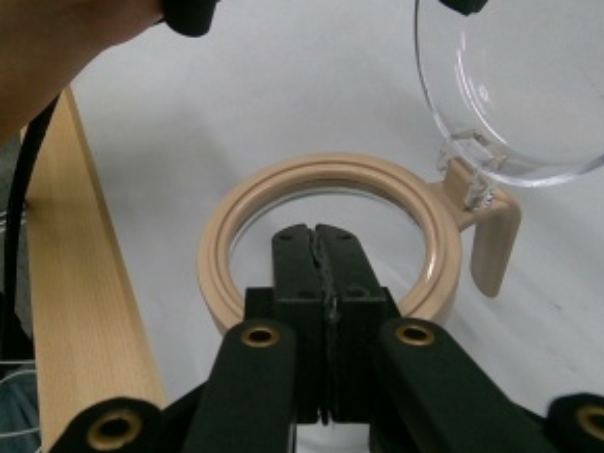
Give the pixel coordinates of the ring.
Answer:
(445, 244)

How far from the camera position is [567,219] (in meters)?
0.243

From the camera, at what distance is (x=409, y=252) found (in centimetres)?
24.3

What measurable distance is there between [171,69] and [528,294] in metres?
0.326

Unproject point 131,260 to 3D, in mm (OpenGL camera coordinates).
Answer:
(-100, -20, -258)

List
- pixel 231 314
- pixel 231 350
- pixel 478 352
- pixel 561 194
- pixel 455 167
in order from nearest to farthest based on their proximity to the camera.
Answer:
1. pixel 231 350
2. pixel 231 314
3. pixel 455 167
4. pixel 478 352
5. pixel 561 194

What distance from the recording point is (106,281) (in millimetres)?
275

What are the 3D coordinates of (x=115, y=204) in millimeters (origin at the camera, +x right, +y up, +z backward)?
(-124, 14, -290)

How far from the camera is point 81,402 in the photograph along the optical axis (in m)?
0.227

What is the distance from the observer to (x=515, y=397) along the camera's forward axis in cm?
19.0

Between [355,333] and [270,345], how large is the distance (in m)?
0.016

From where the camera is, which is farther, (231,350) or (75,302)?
(75,302)

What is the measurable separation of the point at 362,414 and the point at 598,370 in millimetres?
166

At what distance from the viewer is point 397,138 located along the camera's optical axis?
0.983ft

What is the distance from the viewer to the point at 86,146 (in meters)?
0.339

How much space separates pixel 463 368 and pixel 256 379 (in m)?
0.028

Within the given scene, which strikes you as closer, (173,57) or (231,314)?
(231,314)

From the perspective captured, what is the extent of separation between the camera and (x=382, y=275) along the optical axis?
23.4cm
